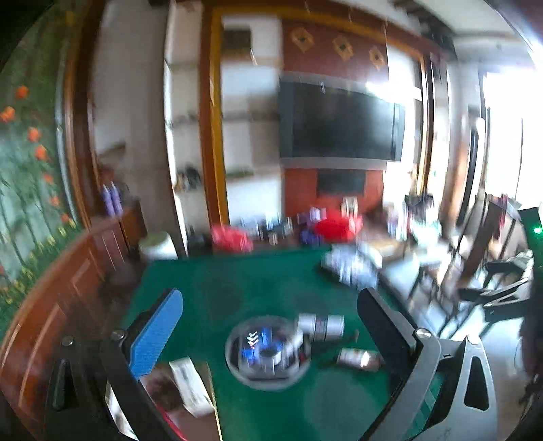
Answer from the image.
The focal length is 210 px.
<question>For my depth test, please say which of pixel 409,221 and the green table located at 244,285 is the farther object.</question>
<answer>pixel 409,221</answer>
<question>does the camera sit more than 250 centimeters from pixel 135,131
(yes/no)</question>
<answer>no</answer>
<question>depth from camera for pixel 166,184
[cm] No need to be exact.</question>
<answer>156 centimeters</answer>
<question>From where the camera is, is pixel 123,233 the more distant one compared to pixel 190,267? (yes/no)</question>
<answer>yes</answer>
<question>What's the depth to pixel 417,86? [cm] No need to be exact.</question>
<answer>147 centimeters</answer>
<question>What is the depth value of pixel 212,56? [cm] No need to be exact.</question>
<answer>110 centimeters</answer>
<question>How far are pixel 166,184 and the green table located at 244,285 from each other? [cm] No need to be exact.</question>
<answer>134 centimeters</answer>
